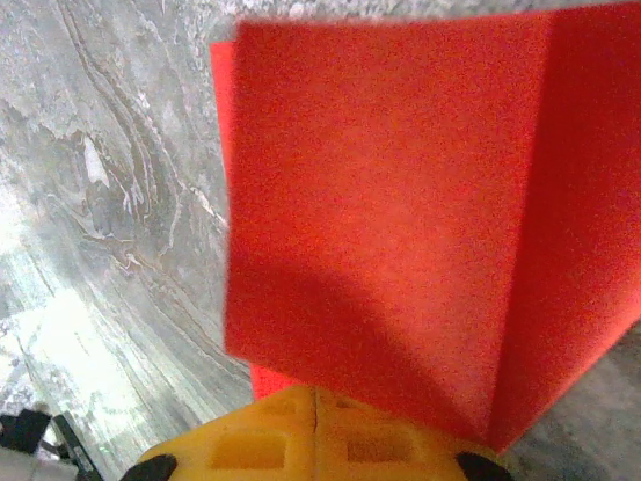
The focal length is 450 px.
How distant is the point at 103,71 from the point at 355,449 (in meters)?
0.123

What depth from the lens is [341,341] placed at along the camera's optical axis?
2.97 inches

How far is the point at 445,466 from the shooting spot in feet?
0.201

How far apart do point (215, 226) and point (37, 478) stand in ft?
0.244

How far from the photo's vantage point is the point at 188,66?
9.6 cm

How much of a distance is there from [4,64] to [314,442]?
248 mm

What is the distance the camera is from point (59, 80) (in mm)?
162

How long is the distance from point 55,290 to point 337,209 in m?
0.294

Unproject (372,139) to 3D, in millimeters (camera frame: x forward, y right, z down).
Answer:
(60, 7, -13)

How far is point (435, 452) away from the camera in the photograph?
0.065m

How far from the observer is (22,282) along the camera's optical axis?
415mm

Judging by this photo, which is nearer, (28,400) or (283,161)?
(283,161)

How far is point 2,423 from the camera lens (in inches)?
4.71

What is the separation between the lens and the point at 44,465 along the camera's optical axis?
0.111 meters

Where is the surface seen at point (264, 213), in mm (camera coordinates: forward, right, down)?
(78, -10, -5)

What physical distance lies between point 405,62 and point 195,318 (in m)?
0.103

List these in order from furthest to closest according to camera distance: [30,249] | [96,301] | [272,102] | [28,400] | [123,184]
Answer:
1. [28,400]
2. [30,249]
3. [96,301]
4. [123,184]
5. [272,102]

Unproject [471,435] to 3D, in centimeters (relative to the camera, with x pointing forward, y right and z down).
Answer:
(6.7, 2.2, 2.9)

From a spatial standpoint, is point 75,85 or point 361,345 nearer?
point 361,345

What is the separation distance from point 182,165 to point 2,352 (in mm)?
710

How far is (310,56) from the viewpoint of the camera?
6.3 centimetres

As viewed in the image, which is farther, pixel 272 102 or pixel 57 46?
pixel 57 46

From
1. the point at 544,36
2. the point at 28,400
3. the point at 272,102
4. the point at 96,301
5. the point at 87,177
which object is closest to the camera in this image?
the point at 544,36
